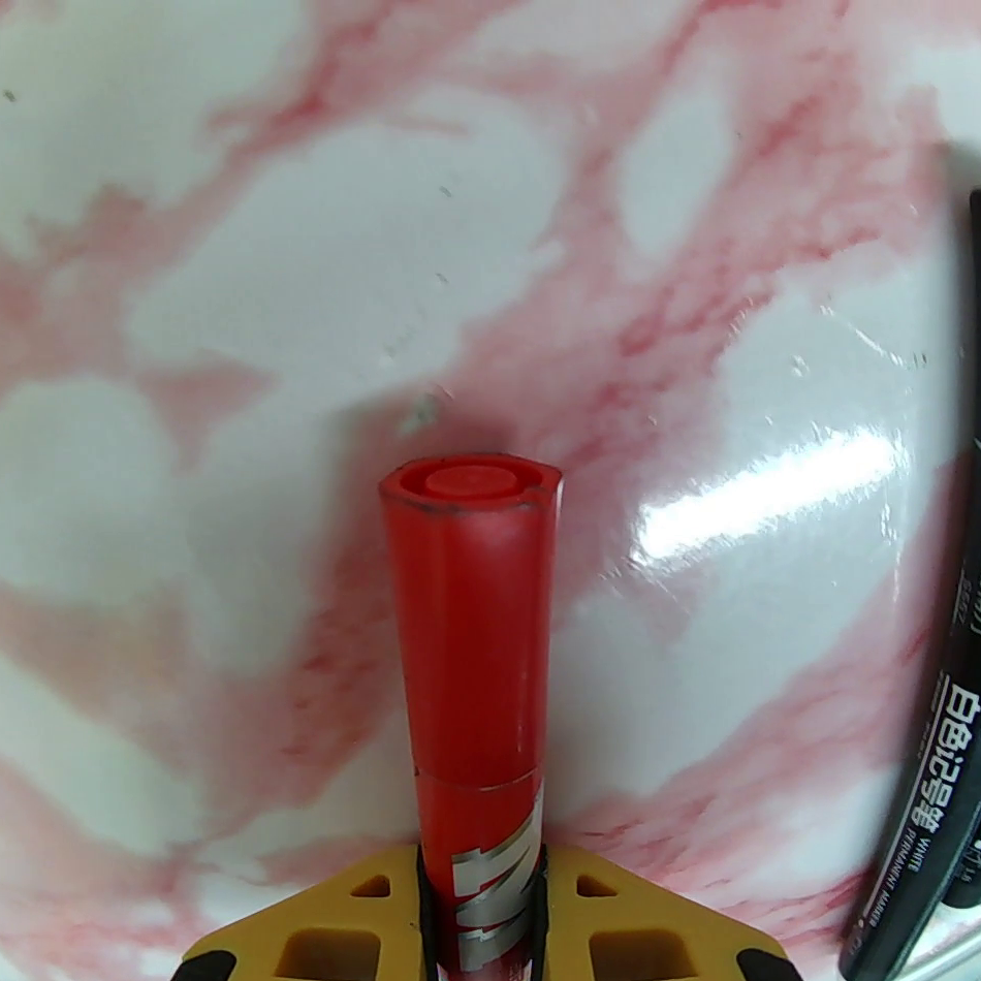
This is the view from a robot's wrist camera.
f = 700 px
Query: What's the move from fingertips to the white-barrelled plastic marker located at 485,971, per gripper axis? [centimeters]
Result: right: 0.5 cm / down: 0.5 cm / back: 1.8 cm
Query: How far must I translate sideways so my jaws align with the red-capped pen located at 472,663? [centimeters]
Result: right: 0.4 cm
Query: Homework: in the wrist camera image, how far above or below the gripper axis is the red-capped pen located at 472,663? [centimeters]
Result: up: 4.5 cm
